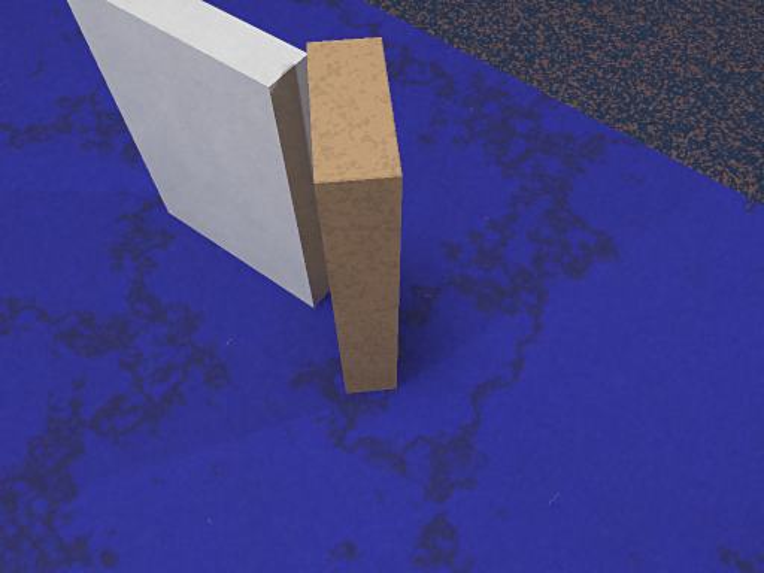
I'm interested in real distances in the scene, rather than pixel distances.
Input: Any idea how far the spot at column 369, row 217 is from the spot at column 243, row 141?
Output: About 0.129 m
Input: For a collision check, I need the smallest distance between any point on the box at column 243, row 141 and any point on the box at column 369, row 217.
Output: About 0.005 m
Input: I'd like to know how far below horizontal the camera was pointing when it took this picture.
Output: About 59 deg
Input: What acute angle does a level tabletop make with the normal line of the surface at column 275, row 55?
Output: About 90 deg
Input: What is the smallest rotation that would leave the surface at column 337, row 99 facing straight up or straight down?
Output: About 0 deg
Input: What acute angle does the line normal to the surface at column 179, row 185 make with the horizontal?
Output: About 0 deg
